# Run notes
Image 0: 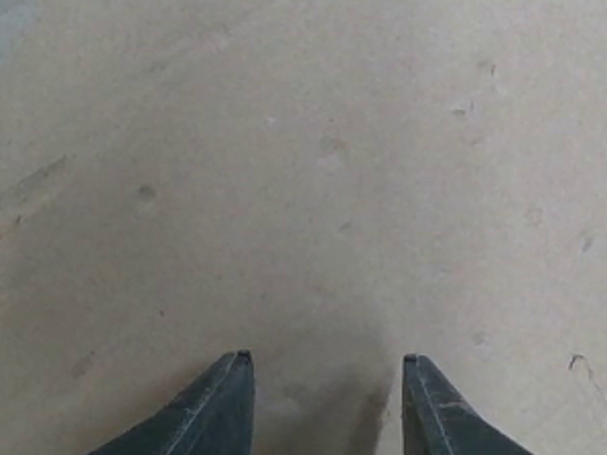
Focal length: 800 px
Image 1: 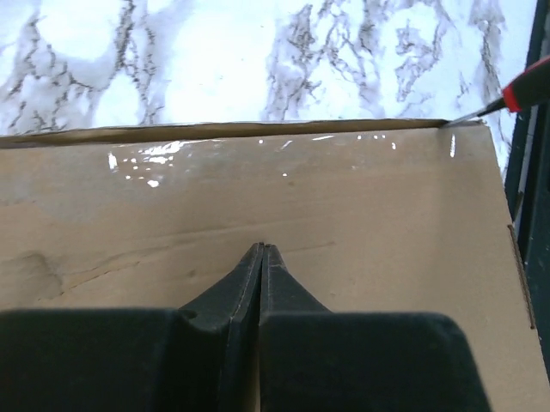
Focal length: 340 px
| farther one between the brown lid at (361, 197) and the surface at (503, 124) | The surface at (503, 124) |
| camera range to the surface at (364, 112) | 25.2 cm |
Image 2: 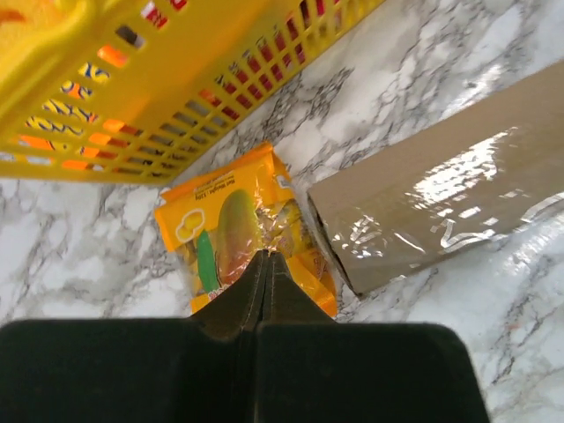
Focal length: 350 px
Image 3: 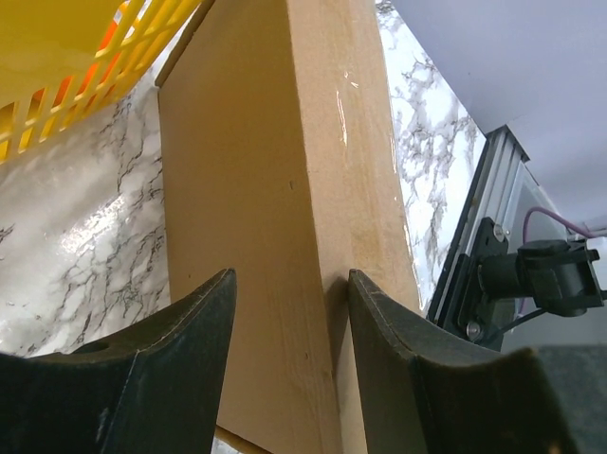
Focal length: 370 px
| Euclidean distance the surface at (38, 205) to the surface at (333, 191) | 21.4 cm |
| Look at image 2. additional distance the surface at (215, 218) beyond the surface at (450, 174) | 15.1 cm |
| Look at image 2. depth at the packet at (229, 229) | 30.6 cm |
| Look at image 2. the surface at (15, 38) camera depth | 23.6 cm |
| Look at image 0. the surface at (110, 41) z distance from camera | 15.0 cm |
